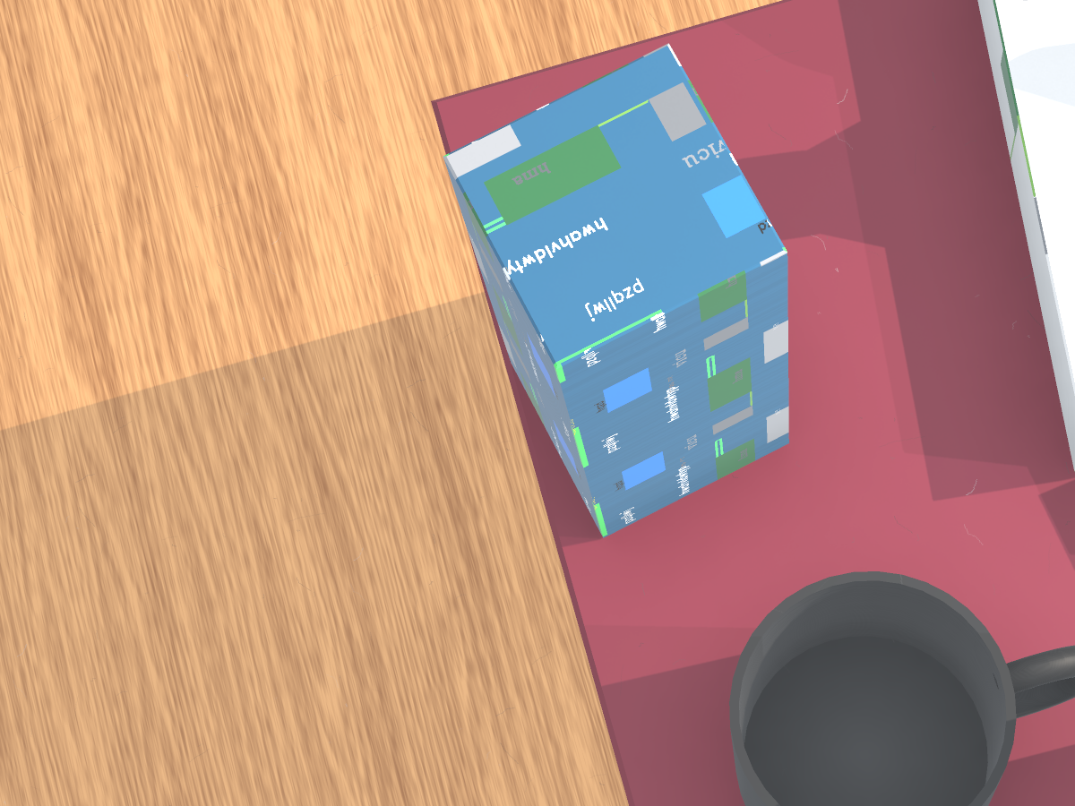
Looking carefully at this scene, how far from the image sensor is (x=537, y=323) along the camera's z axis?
30.87 inches

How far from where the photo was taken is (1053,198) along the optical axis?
3.132 ft

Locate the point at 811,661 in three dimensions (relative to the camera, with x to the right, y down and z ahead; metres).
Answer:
(0.093, 0.088, 0.951)

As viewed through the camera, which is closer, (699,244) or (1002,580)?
(699,244)

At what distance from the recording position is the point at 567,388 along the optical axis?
80.1 centimetres

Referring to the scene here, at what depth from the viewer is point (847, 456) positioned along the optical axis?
0.97m

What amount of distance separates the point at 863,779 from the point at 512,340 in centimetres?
18.9

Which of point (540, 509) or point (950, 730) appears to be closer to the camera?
point (950, 730)

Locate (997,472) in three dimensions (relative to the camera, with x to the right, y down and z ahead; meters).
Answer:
(0.159, 0.024, 0.968)

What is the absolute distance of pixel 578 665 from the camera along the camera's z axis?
173.9cm

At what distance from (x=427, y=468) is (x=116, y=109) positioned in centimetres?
33.2

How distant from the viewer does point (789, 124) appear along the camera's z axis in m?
1.01

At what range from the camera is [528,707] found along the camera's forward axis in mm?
1735

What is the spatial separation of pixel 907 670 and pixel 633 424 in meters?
0.15

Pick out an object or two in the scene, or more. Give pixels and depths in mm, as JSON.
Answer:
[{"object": "box", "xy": [632, 287], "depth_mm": 785}]

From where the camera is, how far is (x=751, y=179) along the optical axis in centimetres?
100.6

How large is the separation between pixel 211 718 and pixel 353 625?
0.11 m

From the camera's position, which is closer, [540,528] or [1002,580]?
[1002,580]
